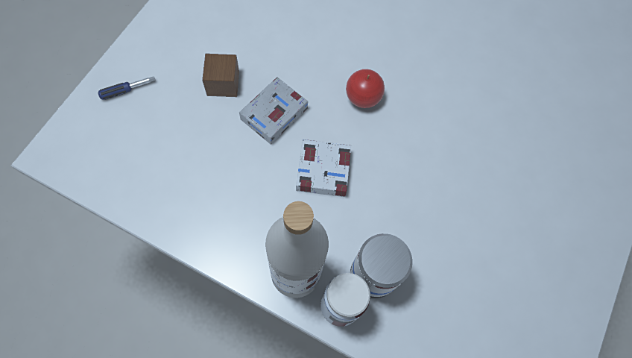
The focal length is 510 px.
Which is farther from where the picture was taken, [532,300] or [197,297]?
[197,297]

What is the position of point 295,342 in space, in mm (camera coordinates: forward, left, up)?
(1536, 62, -495)

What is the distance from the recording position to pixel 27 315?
5.014 ft

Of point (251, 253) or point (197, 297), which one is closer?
point (251, 253)

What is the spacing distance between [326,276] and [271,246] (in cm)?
21.7

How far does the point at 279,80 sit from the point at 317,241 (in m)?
0.387

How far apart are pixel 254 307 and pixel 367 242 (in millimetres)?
964

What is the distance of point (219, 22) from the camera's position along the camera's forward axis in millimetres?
943

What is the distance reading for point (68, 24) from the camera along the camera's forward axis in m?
1.907

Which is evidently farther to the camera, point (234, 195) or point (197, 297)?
point (197, 297)

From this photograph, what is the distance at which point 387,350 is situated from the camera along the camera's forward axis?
2.451ft

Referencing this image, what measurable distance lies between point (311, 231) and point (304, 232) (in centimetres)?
3.0

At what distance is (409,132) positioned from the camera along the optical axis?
0.878 metres

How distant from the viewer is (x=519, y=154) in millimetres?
873

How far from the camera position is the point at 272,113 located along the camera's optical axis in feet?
2.785

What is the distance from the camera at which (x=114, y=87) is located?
0.863 m

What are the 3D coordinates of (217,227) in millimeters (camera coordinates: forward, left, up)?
(802, 155, -77)
